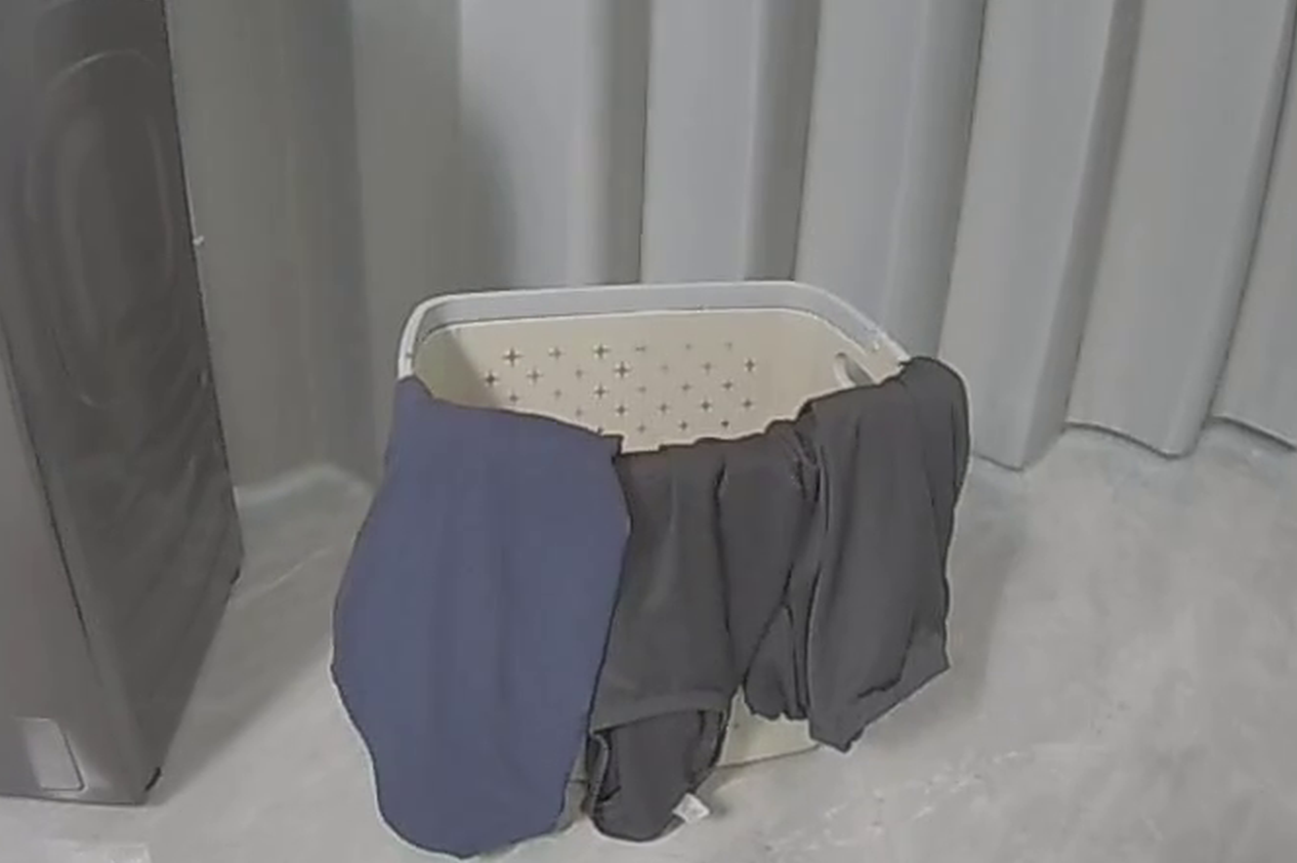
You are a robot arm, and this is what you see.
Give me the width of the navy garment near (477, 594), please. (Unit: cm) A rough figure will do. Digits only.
20
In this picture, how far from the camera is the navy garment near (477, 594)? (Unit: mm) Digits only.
671
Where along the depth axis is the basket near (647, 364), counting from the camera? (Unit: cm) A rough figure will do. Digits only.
92
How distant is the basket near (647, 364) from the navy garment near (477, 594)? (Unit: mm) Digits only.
331
